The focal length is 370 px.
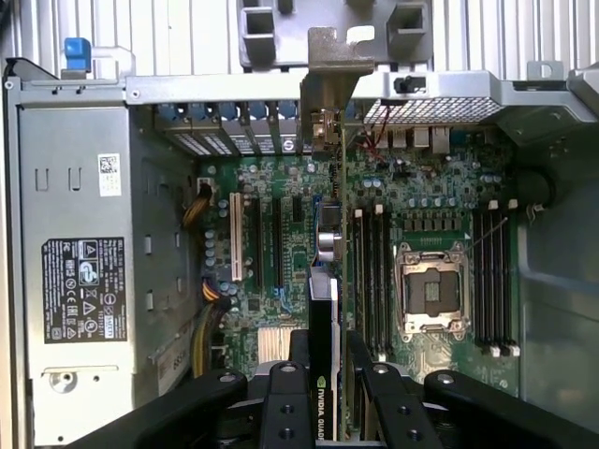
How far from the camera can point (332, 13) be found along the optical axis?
38.5cm

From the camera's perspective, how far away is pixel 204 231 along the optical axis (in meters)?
0.367

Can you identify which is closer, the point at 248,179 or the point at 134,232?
the point at 134,232

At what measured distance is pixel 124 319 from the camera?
22.7 cm

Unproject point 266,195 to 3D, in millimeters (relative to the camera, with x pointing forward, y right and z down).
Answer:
(371, -34, -32)

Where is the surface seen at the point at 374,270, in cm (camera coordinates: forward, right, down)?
(37.2, 7.5, 4.3)

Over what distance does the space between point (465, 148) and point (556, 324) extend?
185mm

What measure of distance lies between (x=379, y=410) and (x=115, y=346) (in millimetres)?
195

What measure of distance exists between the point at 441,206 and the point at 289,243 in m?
0.159

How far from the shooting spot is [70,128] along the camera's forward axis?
0.223 metres

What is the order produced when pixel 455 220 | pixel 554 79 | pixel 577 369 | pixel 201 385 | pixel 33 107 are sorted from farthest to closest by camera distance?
pixel 455 220 > pixel 577 369 > pixel 554 79 > pixel 33 107 > pixel 201 385

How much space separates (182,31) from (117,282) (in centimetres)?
28.9

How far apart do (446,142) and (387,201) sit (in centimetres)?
7.8

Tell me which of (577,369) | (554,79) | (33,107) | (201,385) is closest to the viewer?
(201,385)

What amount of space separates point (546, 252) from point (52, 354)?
1.333ft

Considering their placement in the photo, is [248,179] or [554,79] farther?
[248,179]

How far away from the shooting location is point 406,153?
37.1 centimetres

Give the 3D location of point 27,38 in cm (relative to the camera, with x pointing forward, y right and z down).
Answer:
(37.7, -28.0, -19.5)

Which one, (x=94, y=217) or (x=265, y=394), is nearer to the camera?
(x=265, y=394)

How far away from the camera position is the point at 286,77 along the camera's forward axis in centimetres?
22.1

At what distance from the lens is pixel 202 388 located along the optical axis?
0.327ft

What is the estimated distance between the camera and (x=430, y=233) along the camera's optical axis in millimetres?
376

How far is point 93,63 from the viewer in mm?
248
